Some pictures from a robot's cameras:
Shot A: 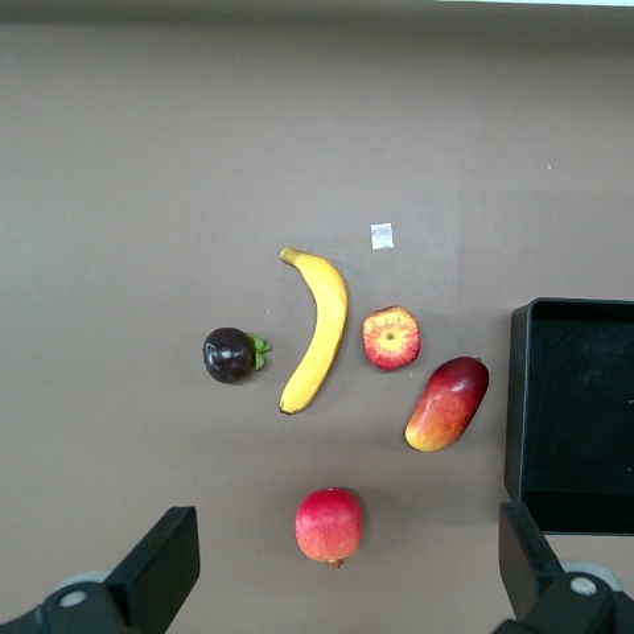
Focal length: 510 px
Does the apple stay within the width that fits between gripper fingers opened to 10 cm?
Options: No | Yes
Yes
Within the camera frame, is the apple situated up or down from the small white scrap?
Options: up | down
down
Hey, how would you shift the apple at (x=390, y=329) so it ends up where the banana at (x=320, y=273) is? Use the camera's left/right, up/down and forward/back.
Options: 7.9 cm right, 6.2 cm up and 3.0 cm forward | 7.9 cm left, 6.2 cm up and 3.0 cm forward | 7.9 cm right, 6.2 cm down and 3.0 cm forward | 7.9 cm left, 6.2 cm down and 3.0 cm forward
7.9 cm left, 6.2 cm up and 3.0 cm forward
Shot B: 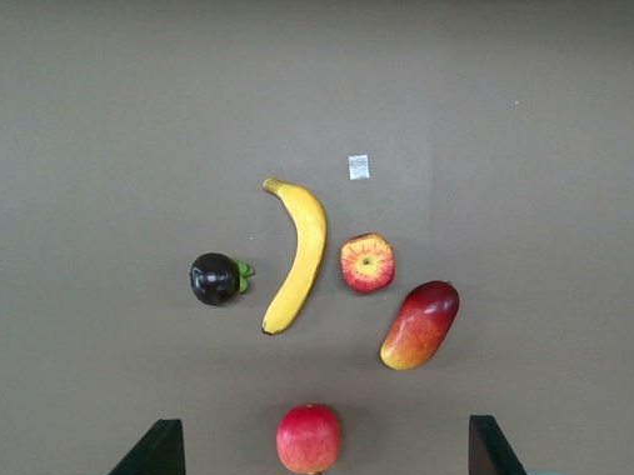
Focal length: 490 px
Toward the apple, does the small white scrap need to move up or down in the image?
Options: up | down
down
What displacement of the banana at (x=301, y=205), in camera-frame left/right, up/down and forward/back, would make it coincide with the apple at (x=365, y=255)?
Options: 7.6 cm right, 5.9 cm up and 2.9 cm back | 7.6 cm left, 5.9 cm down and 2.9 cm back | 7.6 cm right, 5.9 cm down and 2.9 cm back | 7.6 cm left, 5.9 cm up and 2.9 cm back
7.6 cm right, 5.9 cm down and 2.9 cm back
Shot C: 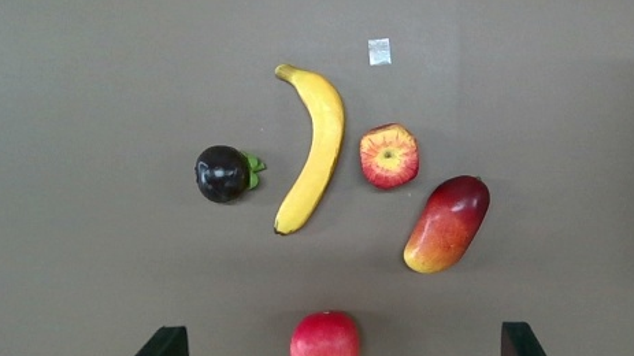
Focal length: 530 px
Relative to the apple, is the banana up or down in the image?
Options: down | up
up
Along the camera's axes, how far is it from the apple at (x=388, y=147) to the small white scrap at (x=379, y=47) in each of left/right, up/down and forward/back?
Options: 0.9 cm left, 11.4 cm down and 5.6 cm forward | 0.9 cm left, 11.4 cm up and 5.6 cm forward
0.9 cm left, 11.4 cm up and 5.6 cm forward
